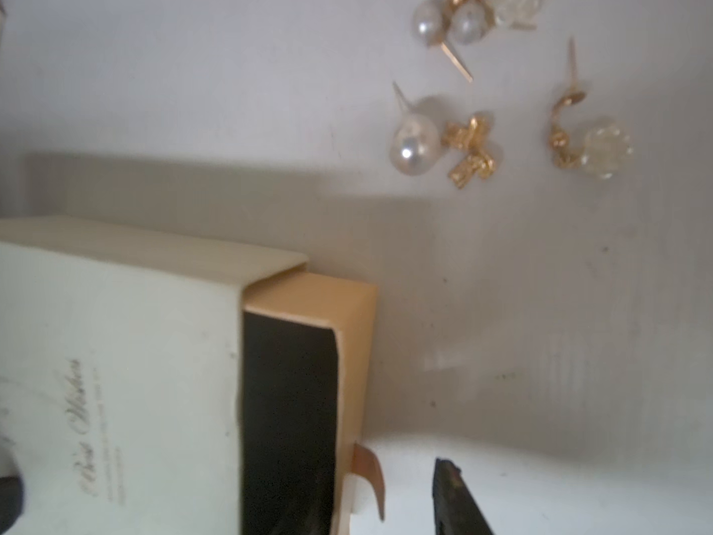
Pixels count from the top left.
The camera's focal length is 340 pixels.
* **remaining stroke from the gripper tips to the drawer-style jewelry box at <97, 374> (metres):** 0.007
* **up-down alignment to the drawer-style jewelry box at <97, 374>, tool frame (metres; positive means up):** 0.031
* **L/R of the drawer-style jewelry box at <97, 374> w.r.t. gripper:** left
